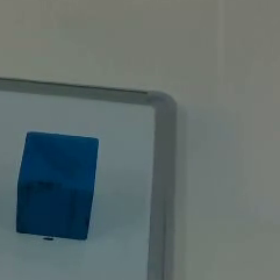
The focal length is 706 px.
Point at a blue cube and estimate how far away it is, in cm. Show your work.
Pixel: (57, 185)
Edge pixels: (50, 238), (62, 135)
Size in the image = √((62 − 50)² + (238 − 135)²) = 104 px
Real size ≈ 7.1 cm
Distance from the camera = focal length × real size / size in the image = 706 × 7.1 / 104 = 48.2 cm
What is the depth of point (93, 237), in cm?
48.3
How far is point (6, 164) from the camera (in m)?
0.527
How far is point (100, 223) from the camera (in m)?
0.491
